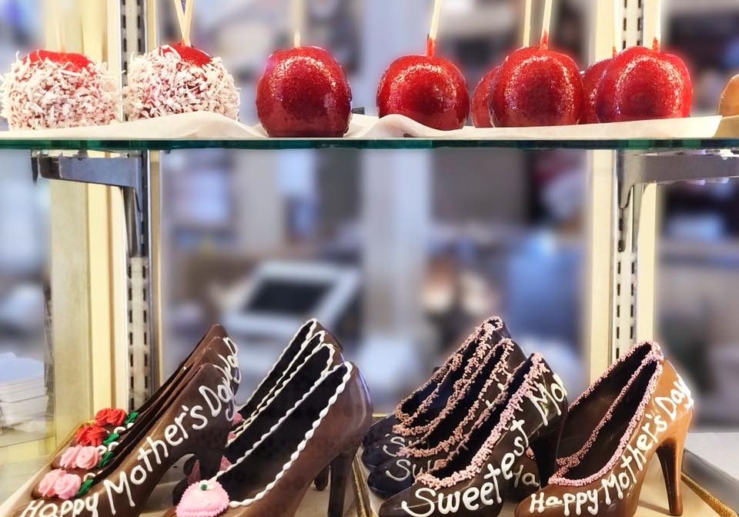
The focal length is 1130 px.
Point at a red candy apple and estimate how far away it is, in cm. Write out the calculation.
Pixel: (644, 87)
Endpoints: (596, 95), (690, 79)
Span in pixels = sqrt((690 - 596)**2 + (95 - 79)**2) = 95 px
True span ~ 7.8 cm
Distance = focal length * true span / span in pixels = 1130 * 7.8 / 95 = 92.8 cm
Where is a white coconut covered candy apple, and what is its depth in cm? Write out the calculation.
Pixel: (178, 84)
Endpoints: (128, 84), (235, 87)
Span in pixels = sqrt((235 - 128)**2 + (87 - 84)**2) = 107 px
True span ~ 9.0 cm
Distance = focal length * true span / span in pixels = 1130 * 9.0 / 107 = 95.0 cm
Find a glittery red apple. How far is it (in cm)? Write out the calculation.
Pixel: (303, 95)
Endpoints: (262, 75), (350, 115)
Span in pixels = sqrt((350 - 262)**2 + (115 - 75)**2) = 97 px
True span ~ 7.9 cm
Distance = focal length * true span / span in pixels = 1130 * 7.9 / 97 = 92.0 cm
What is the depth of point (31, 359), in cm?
119.9
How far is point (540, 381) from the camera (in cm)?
96.4
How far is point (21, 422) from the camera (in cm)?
114.2
